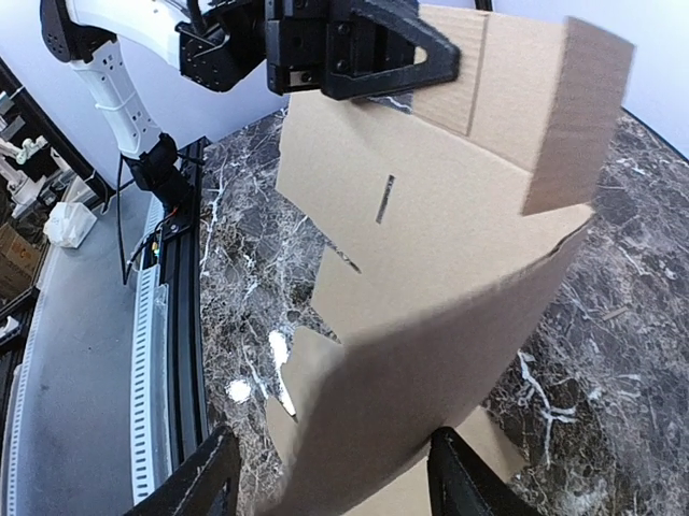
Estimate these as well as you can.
How far should you strafe to line up with the slit at pixel <391, 177>?
Options: right by 3.0 cm | left by 3.0 cm
right by 3.0 cm

What move in the plane at right angles to the fingers makes the tool tip face the paper box at pixel <453, 209> head-on?
Options: right by 5.3 cm / down by 3.9 cm | right by 5.3 cm / up by 3.9 cm | left by 5.3 cm / up by 3.9 cm | left by 5.3 cm / down by 3.9 cm
right by 5.3 cm / up by 3.9 cm

How much does the wrist need to advance for the fingertips to be even with the paper box at pixel <453, 209>?
Options: 5.2 cm | 9.1 cm | 15.9 cm
9.1 cm

